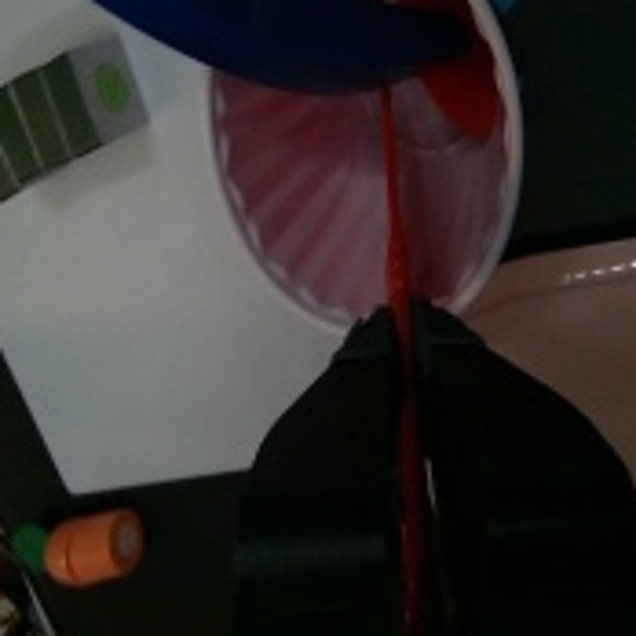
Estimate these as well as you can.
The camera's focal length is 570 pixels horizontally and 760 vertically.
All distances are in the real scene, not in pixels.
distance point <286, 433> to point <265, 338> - 28.0 cm
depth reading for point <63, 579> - 46.3 cm
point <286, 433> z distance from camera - 8.8 cm
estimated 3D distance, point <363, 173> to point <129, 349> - 23.5 cm
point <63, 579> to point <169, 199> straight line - 24.9 cm
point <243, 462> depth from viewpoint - 41.0 cm
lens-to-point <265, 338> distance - 36.7 cm
